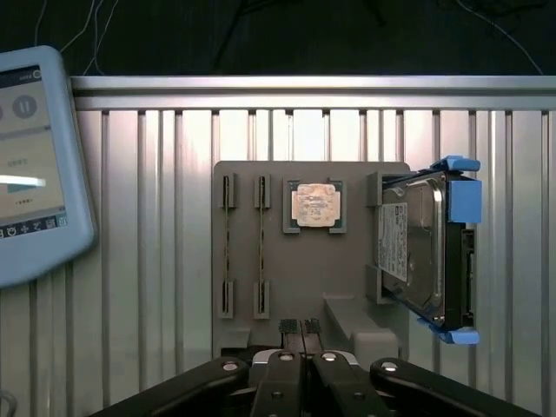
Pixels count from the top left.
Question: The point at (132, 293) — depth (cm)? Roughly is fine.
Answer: About 36 cm.

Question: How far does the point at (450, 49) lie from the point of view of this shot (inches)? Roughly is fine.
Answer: About 47 in.

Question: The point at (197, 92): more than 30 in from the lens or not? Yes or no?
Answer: No.

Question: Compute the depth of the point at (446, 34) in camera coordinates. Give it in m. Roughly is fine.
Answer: About 1.19 m.

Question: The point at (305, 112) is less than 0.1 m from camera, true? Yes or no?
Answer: No.

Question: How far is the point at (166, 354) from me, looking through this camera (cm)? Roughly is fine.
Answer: About 36 cm.

